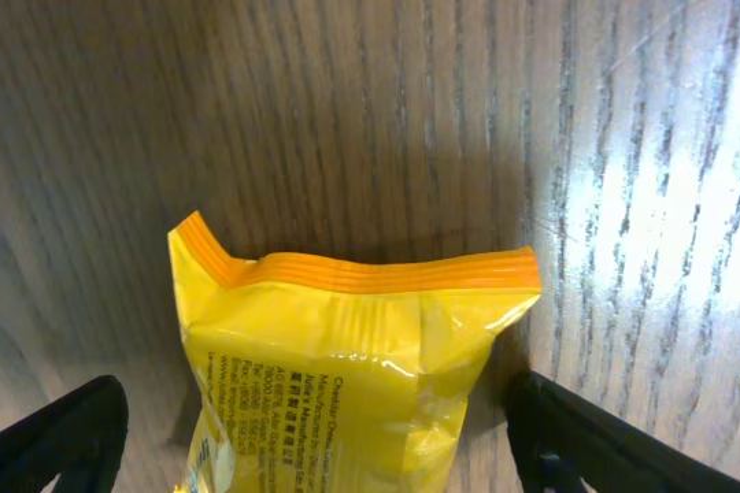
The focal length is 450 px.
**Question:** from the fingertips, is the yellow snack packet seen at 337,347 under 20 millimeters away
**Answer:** No

